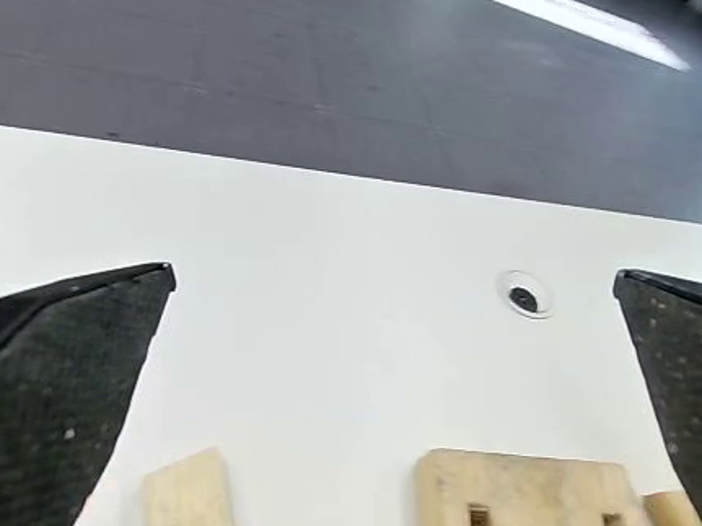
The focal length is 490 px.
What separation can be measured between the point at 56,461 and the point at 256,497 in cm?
22.2

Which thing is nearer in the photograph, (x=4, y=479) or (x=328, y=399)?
(x=4, y=479)

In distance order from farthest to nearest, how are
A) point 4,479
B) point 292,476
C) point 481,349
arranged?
1. point 481,349
2. point 292,476
3. point 4,479

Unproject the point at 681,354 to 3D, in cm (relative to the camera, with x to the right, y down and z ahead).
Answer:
(5.1, 1.4, 7.1)

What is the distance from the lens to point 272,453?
28.7 cm

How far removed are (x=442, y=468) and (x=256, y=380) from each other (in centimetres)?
12.4

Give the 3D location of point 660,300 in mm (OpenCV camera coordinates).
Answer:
(51, 6, 77)

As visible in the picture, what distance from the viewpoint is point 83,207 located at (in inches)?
14.85

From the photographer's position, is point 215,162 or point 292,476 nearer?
point 292,476

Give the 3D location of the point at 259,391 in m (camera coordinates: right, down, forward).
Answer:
(-0.055, 0.079, 0.311)

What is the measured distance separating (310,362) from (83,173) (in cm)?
23.0

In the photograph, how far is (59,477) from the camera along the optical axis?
71mm

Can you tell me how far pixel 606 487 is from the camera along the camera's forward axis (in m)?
0.292

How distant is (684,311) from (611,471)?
28.7cm

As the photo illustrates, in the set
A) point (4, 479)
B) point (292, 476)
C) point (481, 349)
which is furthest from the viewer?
point (481, 349)

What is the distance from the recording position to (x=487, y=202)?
511 millimetres

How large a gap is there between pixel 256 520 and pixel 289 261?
18.4 centimetres

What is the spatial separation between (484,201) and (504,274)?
0.104m

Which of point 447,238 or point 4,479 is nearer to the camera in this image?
point 4,479

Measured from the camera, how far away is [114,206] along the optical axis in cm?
38.5

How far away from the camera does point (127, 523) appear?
250mm

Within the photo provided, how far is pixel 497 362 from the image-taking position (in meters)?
0.371

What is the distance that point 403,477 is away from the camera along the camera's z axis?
0.295 m
